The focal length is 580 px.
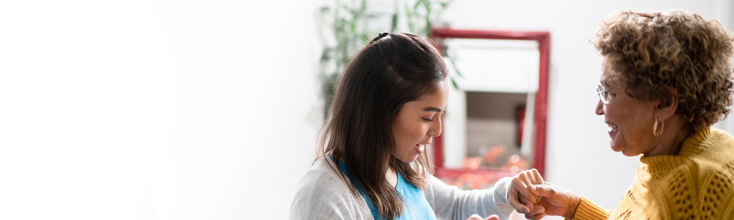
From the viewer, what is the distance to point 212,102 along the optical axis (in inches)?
65.9

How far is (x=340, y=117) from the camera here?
1.38 meters

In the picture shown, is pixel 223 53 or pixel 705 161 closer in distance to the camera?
pixel 705 161

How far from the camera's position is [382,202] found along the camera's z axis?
1.34 metres

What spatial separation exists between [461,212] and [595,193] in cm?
191

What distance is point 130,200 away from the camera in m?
1.28

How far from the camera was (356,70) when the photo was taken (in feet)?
4.41

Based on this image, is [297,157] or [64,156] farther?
[297,157]

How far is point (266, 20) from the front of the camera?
2053mm

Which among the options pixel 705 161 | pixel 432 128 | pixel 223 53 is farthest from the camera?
pixel 223 53

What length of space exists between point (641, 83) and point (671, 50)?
89mm

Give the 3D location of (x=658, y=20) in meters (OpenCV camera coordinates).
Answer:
(0.55, -0.17, 1.10)

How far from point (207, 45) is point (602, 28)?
3.43ft

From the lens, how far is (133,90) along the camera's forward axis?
1.29 metres

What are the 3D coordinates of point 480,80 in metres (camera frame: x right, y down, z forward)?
(0.63, -0.17, 3.22)

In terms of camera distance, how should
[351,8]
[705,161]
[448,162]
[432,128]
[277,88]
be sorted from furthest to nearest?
[448,162], [351,8], [277,88], [432,128], [705,161]

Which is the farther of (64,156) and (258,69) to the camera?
(258,69)

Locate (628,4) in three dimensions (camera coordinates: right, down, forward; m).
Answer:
(1.36, -0.55, 3.00)

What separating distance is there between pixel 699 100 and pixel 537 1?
210 centimetres

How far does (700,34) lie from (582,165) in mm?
2307

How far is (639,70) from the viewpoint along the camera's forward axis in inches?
43.6

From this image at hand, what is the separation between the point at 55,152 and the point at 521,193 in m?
1.12

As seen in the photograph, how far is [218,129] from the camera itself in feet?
5.60
